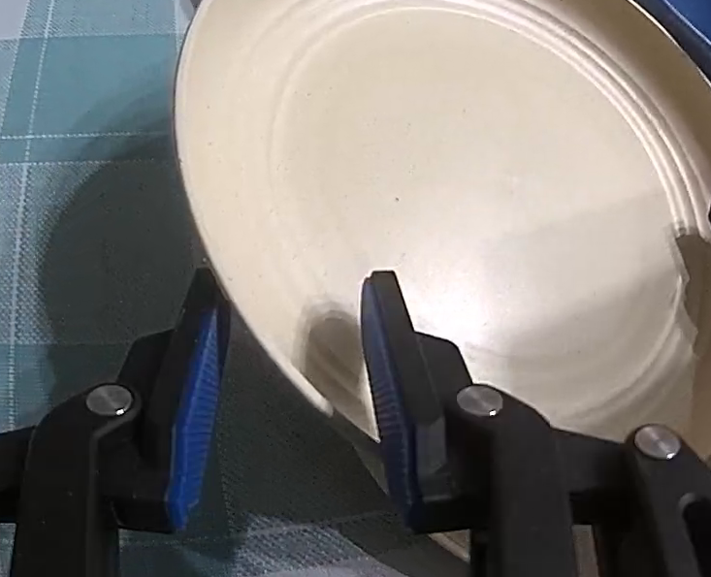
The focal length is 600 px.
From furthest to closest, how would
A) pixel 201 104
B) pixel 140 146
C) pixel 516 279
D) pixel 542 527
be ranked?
pixel 140 146 > pixel 516 279 > pixel 201 104 > pixel 542 527

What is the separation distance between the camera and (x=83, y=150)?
23.5cm

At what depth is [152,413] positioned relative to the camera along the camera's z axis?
0.079 m

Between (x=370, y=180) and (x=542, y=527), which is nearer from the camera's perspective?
(x=542, y=527)

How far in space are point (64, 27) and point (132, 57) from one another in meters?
0.046

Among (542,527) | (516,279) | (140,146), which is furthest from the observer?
(140,146)

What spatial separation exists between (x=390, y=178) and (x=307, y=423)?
0.295 ft

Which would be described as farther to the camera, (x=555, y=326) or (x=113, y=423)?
(x=555, y=326)

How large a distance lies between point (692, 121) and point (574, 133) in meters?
0.062

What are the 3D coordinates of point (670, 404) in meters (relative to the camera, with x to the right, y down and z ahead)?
(0.102, 0.044, 0.174)

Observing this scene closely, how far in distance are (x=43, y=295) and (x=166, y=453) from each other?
0.158 m

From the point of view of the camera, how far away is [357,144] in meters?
0.181

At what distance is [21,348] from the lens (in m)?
0.192

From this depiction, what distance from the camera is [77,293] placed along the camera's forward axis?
207 mm

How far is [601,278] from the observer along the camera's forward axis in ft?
0.643

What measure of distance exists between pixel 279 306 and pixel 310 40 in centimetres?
9.5

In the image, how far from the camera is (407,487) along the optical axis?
0.076 meters

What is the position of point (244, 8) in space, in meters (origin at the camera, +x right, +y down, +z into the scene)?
(-0.034, -0.085, 0.166)

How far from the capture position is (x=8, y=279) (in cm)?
20.2

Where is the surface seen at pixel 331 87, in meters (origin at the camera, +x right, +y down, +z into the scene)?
(-0.007, -0.064, 0.183)

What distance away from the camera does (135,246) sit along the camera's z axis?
0.222 meters

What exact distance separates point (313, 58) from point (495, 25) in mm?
89

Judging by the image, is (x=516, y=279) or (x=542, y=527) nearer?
(x=542, y=527)
